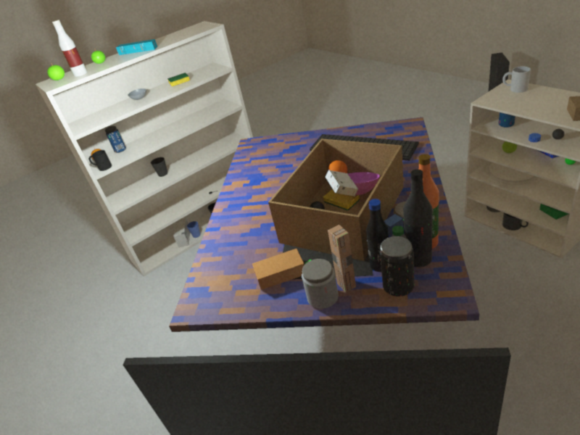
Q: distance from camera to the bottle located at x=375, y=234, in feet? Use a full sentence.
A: Measured from the camera, the bottle located at x=375, y=234 is 4.1 feet away.
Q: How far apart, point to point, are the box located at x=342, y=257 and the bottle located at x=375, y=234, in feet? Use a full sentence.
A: From the box located at x=342, y=257 to the bottle located at x=375, y=234 it is 0.4 feet.
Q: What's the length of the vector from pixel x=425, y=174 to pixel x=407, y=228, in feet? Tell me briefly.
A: Going straight from pixel x=425, y=174 to pixel x=407, y=228 covers 0.5 feet.
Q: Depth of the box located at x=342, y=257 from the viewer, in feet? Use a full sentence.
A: The image puts the box located at x=342, y=257 at a depth of 4.0 feet.
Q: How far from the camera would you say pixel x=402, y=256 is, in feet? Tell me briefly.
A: The distance from the camera to pixel x=402, y=256 is 3.8 feet.
